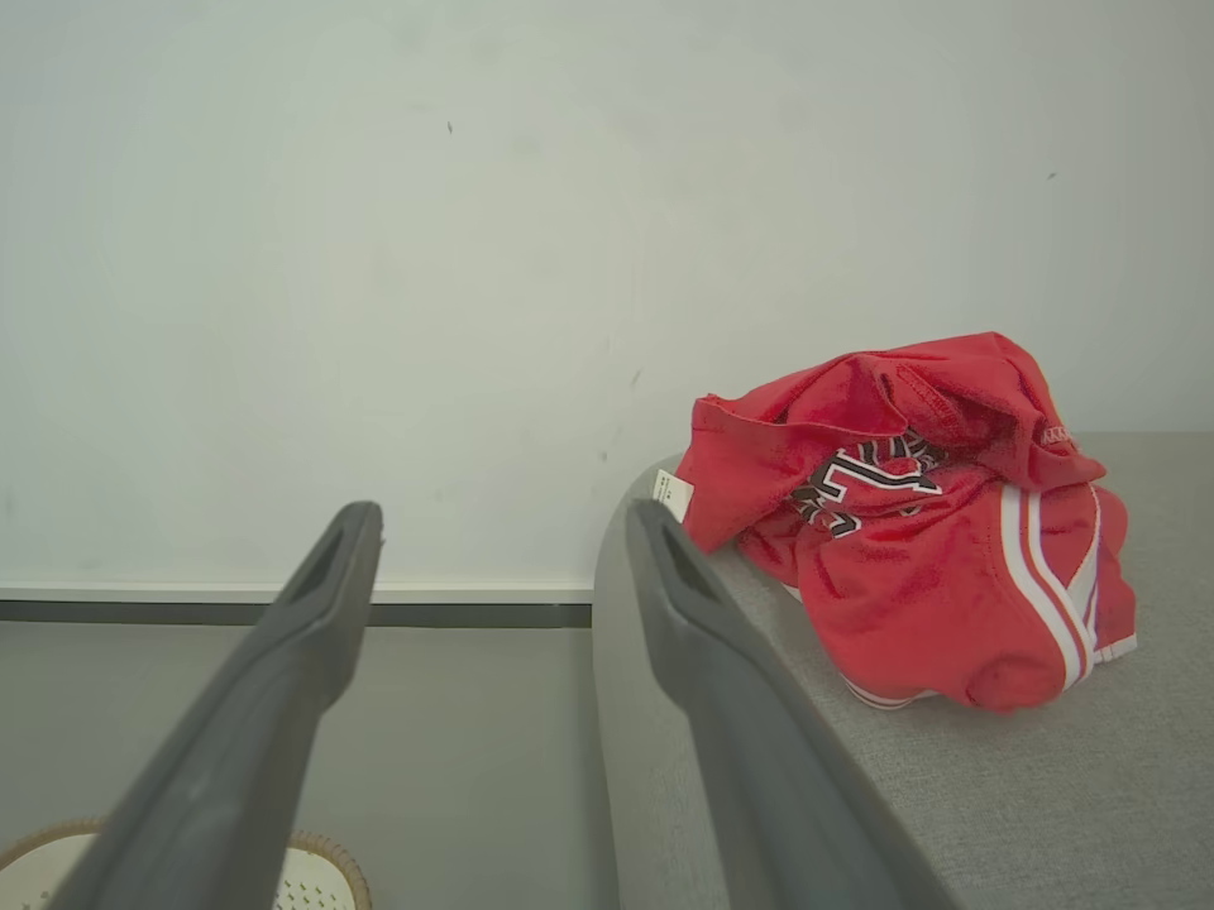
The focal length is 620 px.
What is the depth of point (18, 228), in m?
0.609
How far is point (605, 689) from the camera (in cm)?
51.8
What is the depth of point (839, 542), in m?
0.299
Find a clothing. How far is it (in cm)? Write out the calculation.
Location: (894, 475)
Edge pixels: (878, 352), (932, 693)
Apparent size = √((932 − 878)² + (693 − 352)²) = 345 px
Actual size ≈ 15.6 cm
Depth = focal length × actual size ÷ apparent size = 620 × 15.6 ÷ 345 = 28.0 cm
